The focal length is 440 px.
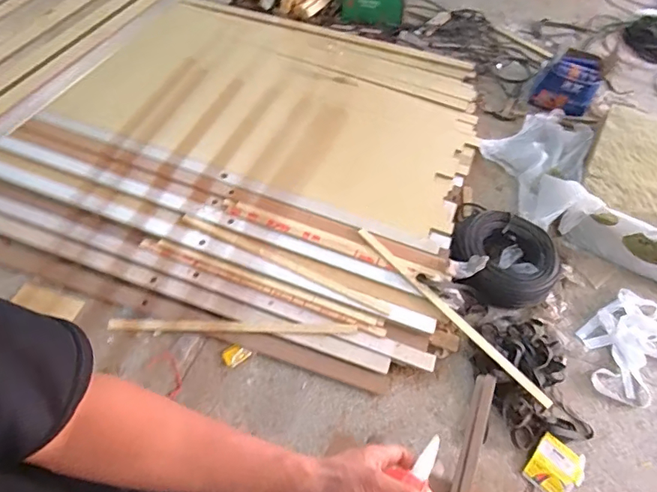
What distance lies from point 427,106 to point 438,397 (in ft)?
4.384

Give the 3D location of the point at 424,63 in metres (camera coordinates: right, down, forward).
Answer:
(0.503, -0.961, 2.302)

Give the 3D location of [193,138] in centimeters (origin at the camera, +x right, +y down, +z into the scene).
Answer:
(-56.1, -44.6, 181.2)

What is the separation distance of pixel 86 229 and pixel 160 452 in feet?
5.009

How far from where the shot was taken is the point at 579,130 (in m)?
2.140

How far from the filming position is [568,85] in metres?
2.126

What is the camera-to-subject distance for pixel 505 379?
4.904 feet

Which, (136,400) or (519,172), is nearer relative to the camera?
(136,400)

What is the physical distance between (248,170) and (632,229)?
1523mm

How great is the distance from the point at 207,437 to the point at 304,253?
1262mm

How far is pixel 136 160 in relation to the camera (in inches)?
70.07

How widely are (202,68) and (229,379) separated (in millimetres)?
1450

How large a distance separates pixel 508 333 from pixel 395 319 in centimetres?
41.8

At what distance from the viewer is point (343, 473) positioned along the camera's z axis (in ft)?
1.408

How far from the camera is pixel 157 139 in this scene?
72.08 inches

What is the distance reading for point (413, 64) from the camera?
229.3cm

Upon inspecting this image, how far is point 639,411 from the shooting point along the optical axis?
4.954ft

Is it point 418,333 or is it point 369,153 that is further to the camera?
point 369,153

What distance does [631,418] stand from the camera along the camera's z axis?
1497 millimetres

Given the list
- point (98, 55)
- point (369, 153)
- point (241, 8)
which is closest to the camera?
point (98, 55)

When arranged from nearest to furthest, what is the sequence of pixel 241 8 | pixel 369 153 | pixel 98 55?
pixel 98 55
pixel 369 153
pixel 241 8

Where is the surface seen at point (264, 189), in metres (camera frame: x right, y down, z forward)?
(-0.259, -0.229, 1.765)

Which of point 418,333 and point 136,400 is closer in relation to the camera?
point 136,400
